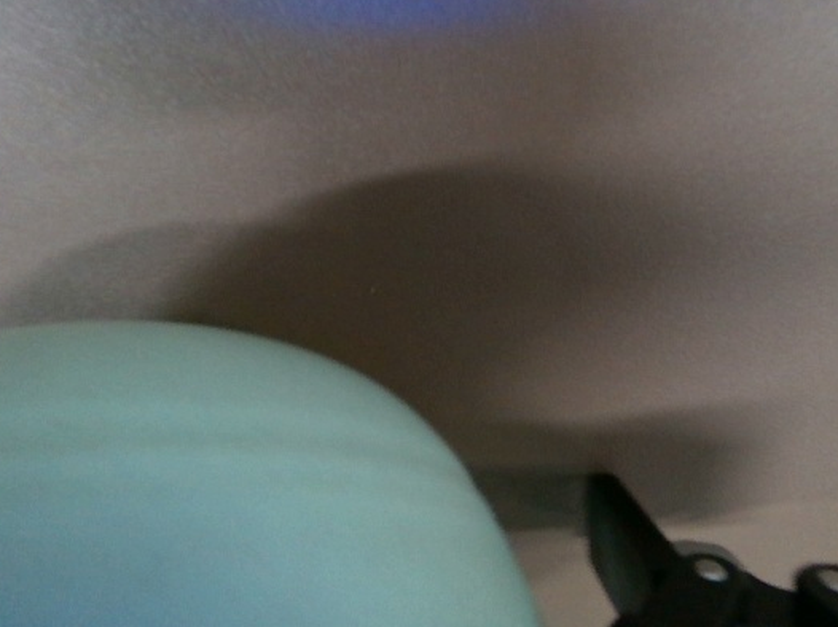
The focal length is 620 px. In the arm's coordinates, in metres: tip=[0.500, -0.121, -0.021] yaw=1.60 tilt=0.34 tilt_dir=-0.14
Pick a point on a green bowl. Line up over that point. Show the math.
Green bowl: at (187, 481)
Going straight down, the gripper lands at: (449, 484)
Gap right in the picture ≈ -0.023 m
Gap up in the picture ≈ 0.068 m
Picture right, in the arm's axes = (cos(yaw), sin(yaw)) = (cos(1.60), sin(1.60)) = (-0.029, 1.000)
Picture up, in the arm's axes = (-sin(yaw), cos(yaw)) = (-1.000, -0.029)
Move = gap right * picture right + gap up * picture up = -0.023 * (-0.029, 1.000) + 0.068 * (-1.000, -0.029) = (-0.067, -0.025) m
New position = tip + move = (0.500, -0.121) + (-0.067, -0.025) = (0.433, -0.146) m
Length of the move = sqrt((-0.067)^2 + (-0.025)^2) = 0.072 m
Lined up to begin with (within 0.02 m)? 0.072 >= 0.02, so no
